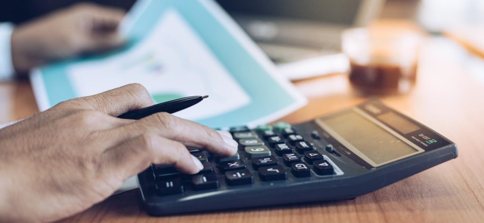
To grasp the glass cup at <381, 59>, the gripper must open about 0.070 m.
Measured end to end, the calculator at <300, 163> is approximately 0.186 m.
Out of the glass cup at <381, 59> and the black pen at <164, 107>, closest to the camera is the black pen.
